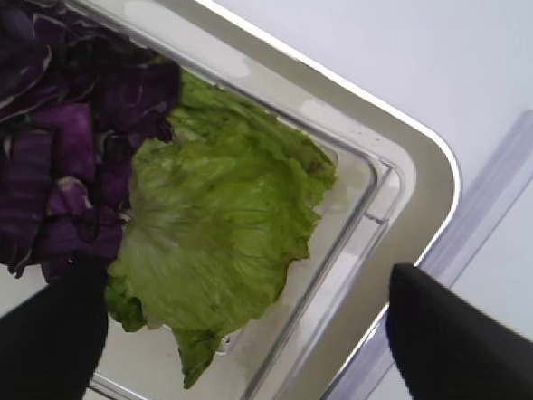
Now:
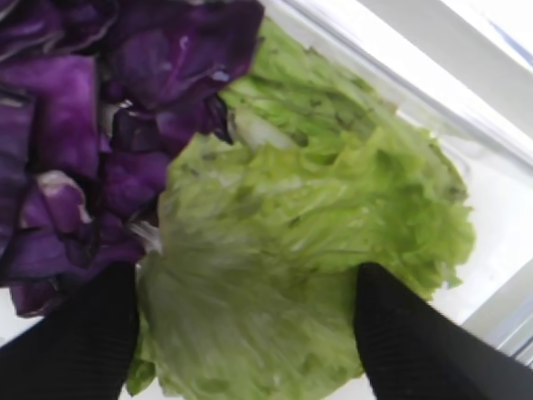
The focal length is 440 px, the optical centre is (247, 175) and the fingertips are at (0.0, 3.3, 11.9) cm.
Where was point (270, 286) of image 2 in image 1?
[202, 231]
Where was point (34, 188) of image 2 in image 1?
[55, 188]
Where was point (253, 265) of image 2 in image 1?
[189, 217]
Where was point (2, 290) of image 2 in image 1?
[35, 265]
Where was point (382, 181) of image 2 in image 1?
[260, 157]
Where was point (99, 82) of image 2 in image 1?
[93, 119]
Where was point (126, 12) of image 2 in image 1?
[104, 75]
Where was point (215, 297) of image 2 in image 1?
[168, 240]
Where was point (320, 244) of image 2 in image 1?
[232, 204]
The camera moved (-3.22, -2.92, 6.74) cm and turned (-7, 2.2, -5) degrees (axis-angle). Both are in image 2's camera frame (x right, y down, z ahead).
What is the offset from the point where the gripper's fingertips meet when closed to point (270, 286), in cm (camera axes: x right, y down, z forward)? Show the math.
Same point in image 1: (202, 231)
Lens distortion: small
With the camera's turn undone = (202, 231) rotated by (7, -2.2, 5) degrees = (183, 172)
Parallax in y = 172 - 286 = -114 px
Pixels from centre = 172 - 175 = -3 px
Depth = (focal length * move down - pixels from centre * move ahead) / parallax = (440 * (-2.92) - (-3) * 6.74) / (-114) = (-1284.8 - (-20.22)) / (-114) = -1264.58 / (-114) = 11.1 cm
Right of the camera = (x - centre x) * depth / focal length = (270 - 247) * 11.1 / 440 = 0.6 cm
Down from the camera = (y - centre y) * depth / focal length = (286 - 175) * 11.1 / 440 = 2.8 cm
From the fingertips = (right, down, depth) - fingertips = (0.6, 2.8, 11.1) - (0.0, 3.3, 11.9) = (0.6, -0.5, -0.8) cm
Between the fingers? yes
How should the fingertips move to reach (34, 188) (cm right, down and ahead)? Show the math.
Same point in image 1: (55, 188)
Lens distortion: small
With the camera's turn undone = (55, 188) rotated by (7, -2.2, 5) degrees = (35, 116)
Parallax in y = 116 - 188 = -72 px
Pixels from centre = 116 - 175 = -59 px
Depth = (focal length * move down - pixels from centre * move ahead) / parallax = (440 * (-2.92) - (-59) * 6.74) / (-72) = (-1284.8 - (-397.66)) / (-72) = -887.14 / (-72) = 12.3 cm
Right of the camera = (x - centre x) * depth / focal length = (34 - 247) * 12.3 / 440 = -6.0 cm
Down from the camera = (y - centre y) * depth / focal length = (188 - 175) * 12.3 / 440 = 0.4 cm
From the fingertips = (right, down, depth) - fingertips = (-6.0, 0.4, 12.3) - (0.0, 3.3, 11.9) = (-6.0, -2.9, 0.4) cm
Between the fingers? no
